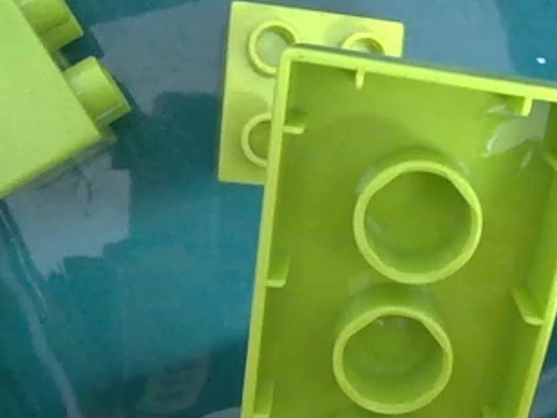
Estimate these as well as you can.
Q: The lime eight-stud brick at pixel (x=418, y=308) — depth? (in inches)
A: 3.0 in
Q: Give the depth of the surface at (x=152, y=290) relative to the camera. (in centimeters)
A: 14.4 cm
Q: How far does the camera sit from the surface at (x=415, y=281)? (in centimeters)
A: 7.4 cm
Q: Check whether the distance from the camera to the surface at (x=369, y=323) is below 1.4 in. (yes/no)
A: No
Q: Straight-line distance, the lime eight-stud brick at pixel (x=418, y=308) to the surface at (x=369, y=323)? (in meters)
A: 0.007 m
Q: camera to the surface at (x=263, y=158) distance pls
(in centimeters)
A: 12.6 cm
